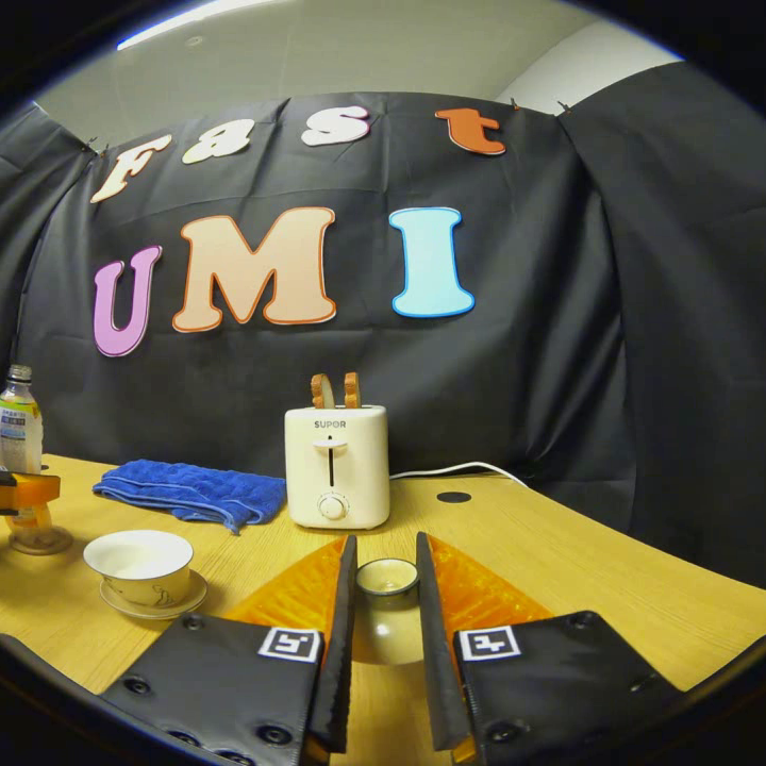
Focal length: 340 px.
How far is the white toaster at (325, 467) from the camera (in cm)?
42.8
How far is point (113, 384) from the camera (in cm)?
65.5
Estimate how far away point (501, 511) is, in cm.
44.4
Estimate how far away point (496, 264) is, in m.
0.661
